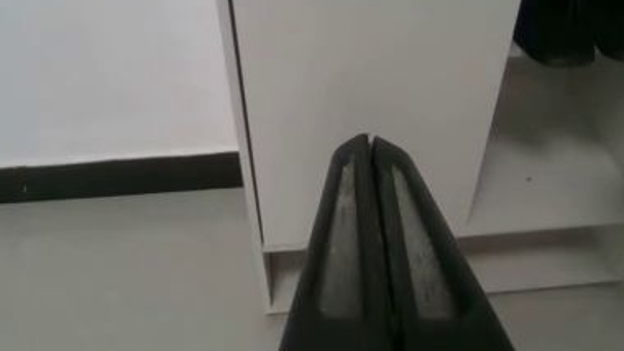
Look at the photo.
camera to the black slippers at (588, 10) distance pls
Use centimeters. Tell me briefly.
The black slippers at (588, 10) is at a depth of 66.1 cm.
What's the distance to the surface at (618, 109) from the camera position (centimeters)? Tell me briefly.
Measured from the camera, the surface at (618, 109) is 80.4 cm away.
Depth estimate for the surface at (9, 79), please. Use centimeters. Tell me briefly.
The surface at (9, 79) has a depth from the camera of 84.8 cm.
